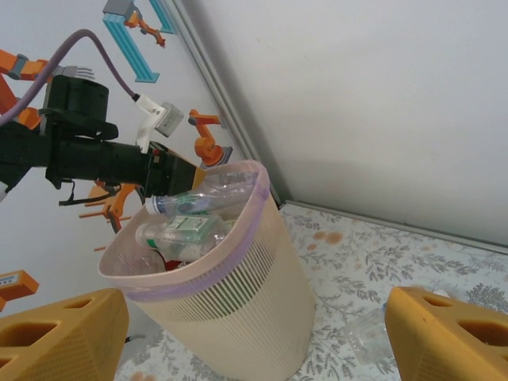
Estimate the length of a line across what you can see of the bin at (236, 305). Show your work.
Real size: about 23.7 cm
Edges: (177, 338), (279, 216)
Size in pixels = sqrt((279 - 177)^2 + (338 - 216)^2) = 159 px
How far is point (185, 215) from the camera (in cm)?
47.4
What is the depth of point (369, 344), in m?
0.494
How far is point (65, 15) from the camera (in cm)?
60.7
